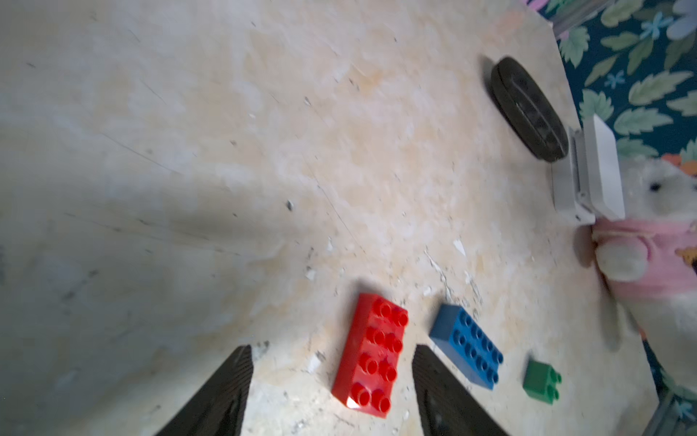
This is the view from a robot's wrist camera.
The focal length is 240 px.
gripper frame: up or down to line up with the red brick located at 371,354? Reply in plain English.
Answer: In the end effector's frame, pointing straight at the red brick located at 371,354 requires the gripper to move down.
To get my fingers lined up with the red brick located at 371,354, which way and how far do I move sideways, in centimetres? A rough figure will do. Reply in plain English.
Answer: Taken left-right from the claw, the red brick located at 371,354 is located 2 centimetres right.
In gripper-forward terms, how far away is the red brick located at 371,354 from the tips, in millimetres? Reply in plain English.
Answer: Measured along the approach axis, the fingertips are short of the red brick located at 371,354 by 40 millimetres.
